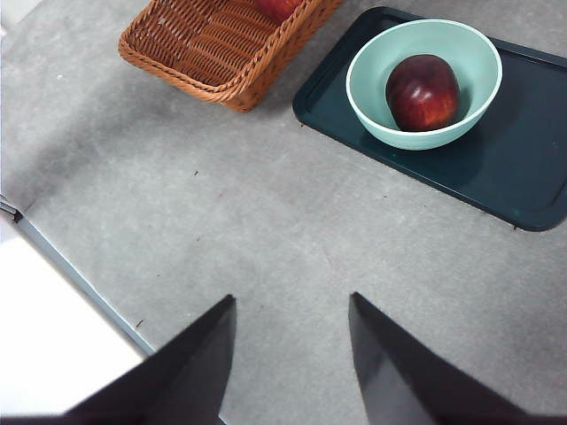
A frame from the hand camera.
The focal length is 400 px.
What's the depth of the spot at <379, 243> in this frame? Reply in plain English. Relative to the camera, the spot at <379, 243> sits at a depth of 33.7 cm.
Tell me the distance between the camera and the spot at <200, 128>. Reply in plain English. From the lens, the spot at <200, 128> is about 44.7 cm away.
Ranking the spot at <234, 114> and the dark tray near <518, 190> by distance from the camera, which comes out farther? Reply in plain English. Of the spot at <234, 114> and the dark tray near <518, 190>, the one sitting further away is the spot at <234, 114>.
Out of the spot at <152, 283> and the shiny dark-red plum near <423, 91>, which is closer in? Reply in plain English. Comparing the spot at <152, 283> and the shiny dark-red plum near <423, 91>, the smaller distance from the camera belongs to the shiny dark-red plum near <423, 91>.
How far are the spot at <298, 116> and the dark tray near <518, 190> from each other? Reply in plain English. The distance separating the spot at <298, 116> and the dark tray near <518, 190> is roughly 21.2 cm.
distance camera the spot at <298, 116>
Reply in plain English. From the look of it, the spot at <298, 116> is 41.1 cm from the camera.
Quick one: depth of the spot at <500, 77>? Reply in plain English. In camera coordinates, the spot at <500, 77> has a depth of 30.2 cm.
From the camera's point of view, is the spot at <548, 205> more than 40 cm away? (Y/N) N
